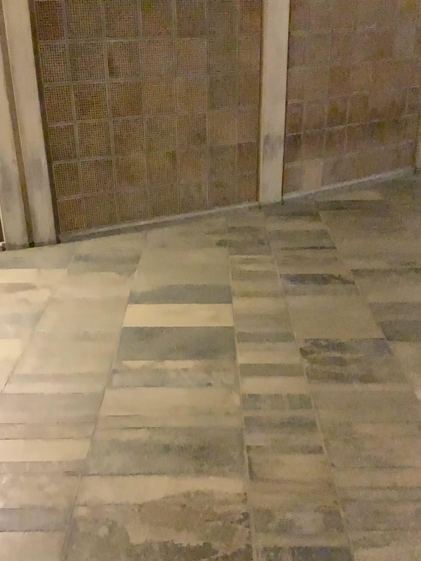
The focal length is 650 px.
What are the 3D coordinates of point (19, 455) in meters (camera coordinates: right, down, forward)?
(-0.73, 0.67, 2.47)

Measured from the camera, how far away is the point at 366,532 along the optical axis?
2.09 metres

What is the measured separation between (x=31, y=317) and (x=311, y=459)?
183 cm

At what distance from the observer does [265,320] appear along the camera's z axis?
350 cm

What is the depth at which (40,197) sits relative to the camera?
4485 mm

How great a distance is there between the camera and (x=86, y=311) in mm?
3634

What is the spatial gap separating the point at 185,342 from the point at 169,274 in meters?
0.88

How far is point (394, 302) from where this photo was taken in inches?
144

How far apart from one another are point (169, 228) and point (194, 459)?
2.65 m

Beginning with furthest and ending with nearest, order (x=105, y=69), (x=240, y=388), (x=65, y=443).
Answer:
1. (x=105, y=69)
2. (x=240, y=388)
3. (x=65, y=443)

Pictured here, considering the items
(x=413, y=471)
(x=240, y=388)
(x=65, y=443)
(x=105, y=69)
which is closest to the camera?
(x=413, y=471)

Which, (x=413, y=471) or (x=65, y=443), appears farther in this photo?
(x=65, y=443)

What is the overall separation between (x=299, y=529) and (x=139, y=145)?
3.28 meters

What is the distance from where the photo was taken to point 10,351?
10.6ft

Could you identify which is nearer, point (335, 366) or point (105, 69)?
point (335, 366)

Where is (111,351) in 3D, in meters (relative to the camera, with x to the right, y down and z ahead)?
(-0.49, 0.35, 3.22)

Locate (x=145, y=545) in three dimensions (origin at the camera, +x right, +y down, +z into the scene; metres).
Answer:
(-0.21, 0.84, 2.05)

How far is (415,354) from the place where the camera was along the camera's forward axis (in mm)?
3126

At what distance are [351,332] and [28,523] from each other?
1.87 m

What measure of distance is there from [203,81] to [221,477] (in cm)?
327

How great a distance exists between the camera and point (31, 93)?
421 centimetres

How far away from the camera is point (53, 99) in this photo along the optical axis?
4.31m
